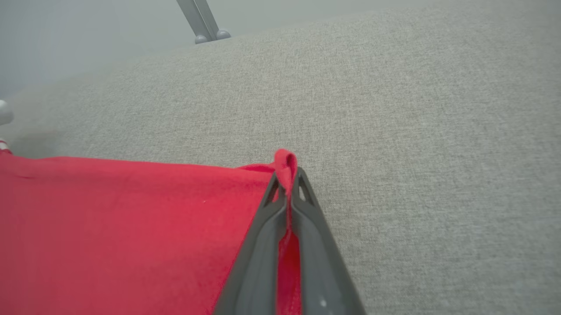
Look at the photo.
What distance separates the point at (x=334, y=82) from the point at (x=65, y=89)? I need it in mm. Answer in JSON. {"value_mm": 401}
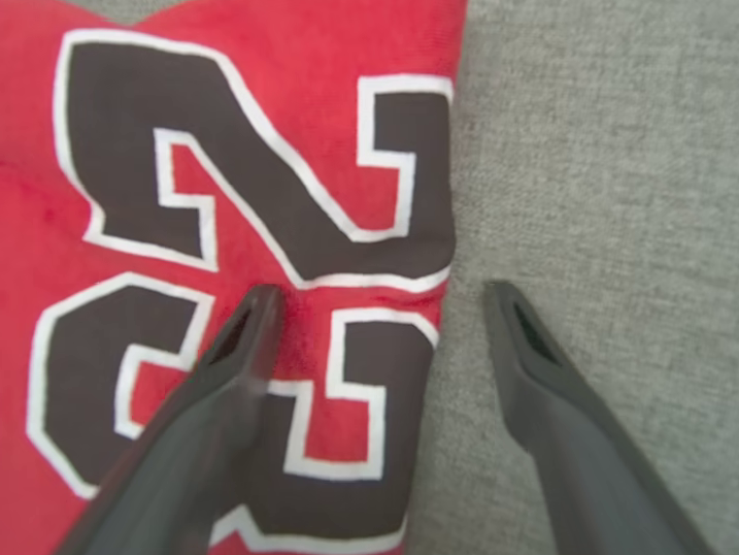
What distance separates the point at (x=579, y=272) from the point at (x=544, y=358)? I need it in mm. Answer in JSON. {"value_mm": 20}
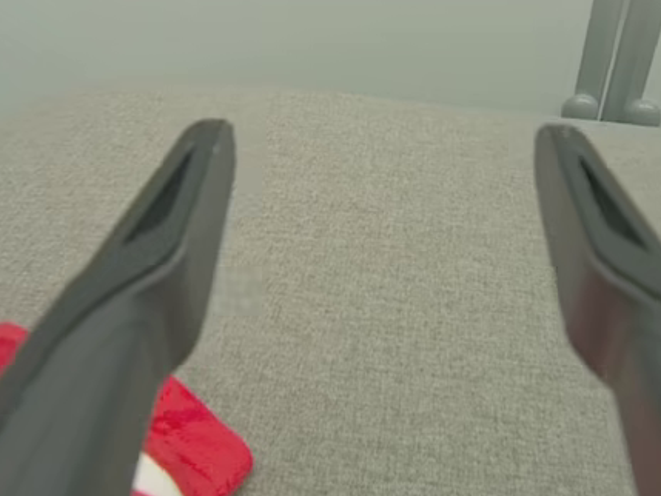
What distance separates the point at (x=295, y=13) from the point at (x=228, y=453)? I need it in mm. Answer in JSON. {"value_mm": 612}
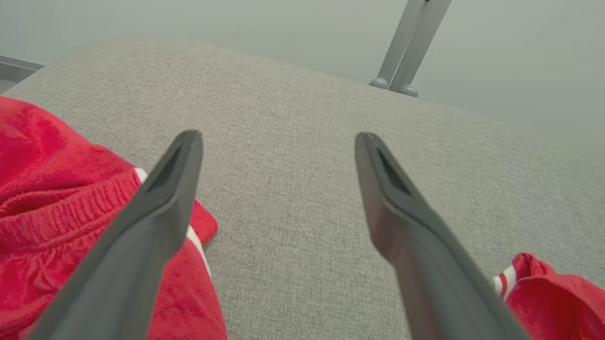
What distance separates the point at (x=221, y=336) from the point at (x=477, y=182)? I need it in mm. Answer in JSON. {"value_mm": 294}
